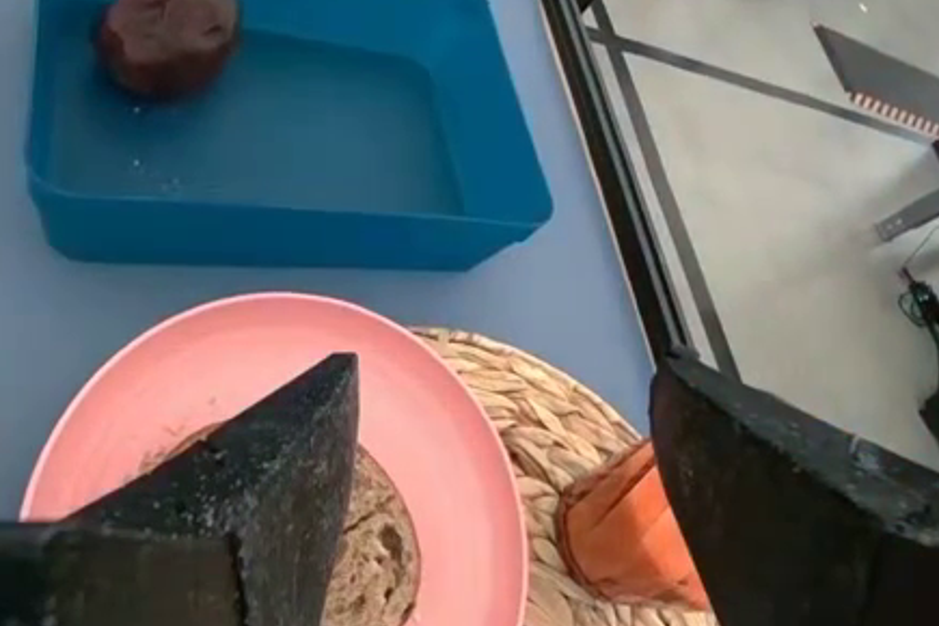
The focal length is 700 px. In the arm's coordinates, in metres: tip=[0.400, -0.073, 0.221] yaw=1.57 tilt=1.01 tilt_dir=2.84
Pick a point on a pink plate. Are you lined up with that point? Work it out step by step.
Pink plate: pixel (206, 363)
Going straight down, the gripper lands at: (221, 587)
Offset right in the image ≈ -0.025 m
Offset up in the image ≈ 0.082 m
Image right, in the arm's axes = (cos(yaw), sin(yaw)) = (cos(1.57), sin(1.57)) = (0.001, 1.000)
Image up, in the arm's axes = (-sin(yaw), cos(yaw)) = (-1.000, 0.001)
Move = offset right × image right + offset up × image up = -0.025 × (0.001, 1.000) + 0.082 × (-1.000, 0.001) = (-0.082, -0.025) m
Goal = tip + move = (0.400, -0.073) + (-0.082, -0.025) = (0.318, -0.098) m
Length of the move = √((-0.082)² + (-0.025)²) = 0.086 m
Lined up (within 0.02 m)? 0.086 ≥ 0.02, so no
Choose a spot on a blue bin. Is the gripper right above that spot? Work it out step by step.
Blue bin: pixel (346, 158)
Going straight down, the gripper lands at: (221, 587)
Offset right in the image ≈ 0.033 m
Offset up in the image ≈ 0.235 m
Image right, in the arm's axes = (cos(yaw), sin(yaw)) = (cos(1.57), sin(1.57)) = (0.001, 1.000)
Image up, in the arm's axes = (-sin(yaw), cos(yaw)) = (-1.000, 0.001)
Move = offset right × image right + offset up × image up = 0.033 × (0.001, 1.000) + 0.235 × (-1.000, 0.001) = (-0.235, 0.033) m
Goal = tip + move = (0.400, -0.073) + (-0.235, 0.033) = (0.165, -0.040) m
Length of the move = √((-0.235)² + 0.033²) = 0.237 m
Lined up (within 0.02 m)? 0.237 ≥ 0.02, so no
